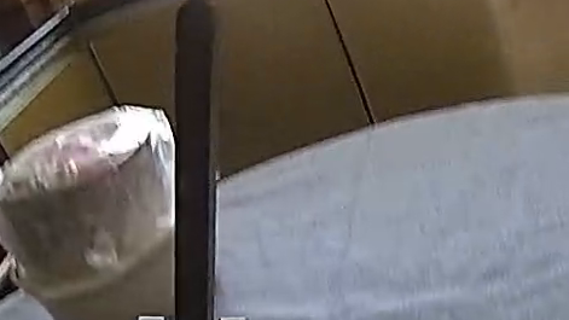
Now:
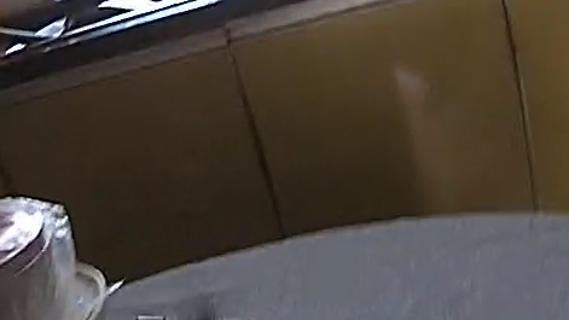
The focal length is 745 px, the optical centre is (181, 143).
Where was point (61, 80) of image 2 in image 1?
[154, 2]
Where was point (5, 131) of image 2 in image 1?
[107, 53]
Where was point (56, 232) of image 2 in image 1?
[161, 135]
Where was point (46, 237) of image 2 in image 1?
[153, 139]
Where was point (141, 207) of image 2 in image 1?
[241, 113]
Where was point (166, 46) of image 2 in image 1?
out of view
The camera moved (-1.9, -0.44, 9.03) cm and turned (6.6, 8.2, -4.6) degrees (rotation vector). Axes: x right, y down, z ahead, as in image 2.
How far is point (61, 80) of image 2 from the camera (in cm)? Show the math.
In image 1: (154, 2)
Lens distortion: small
Corrected for the turn = (154, 2) rotated by (-6.6, -8.2, 4.6) degrees = (55, 82)
Parallax in x = 55 − 61 = -6 px, too small to triangulate
Depth by eye ≈ 117.2 cm
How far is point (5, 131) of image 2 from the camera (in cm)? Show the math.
In image 1: (107, 53)
Lens distortion: small
Corrected for the turn = (107, 53) rotated by (-6.6, -8.2, 4.6) degrees = (2, 128)
Parallax in x = 2 − 5 = -3 px, too small to triangulate
Depth by eye ≈ 121.1 cm
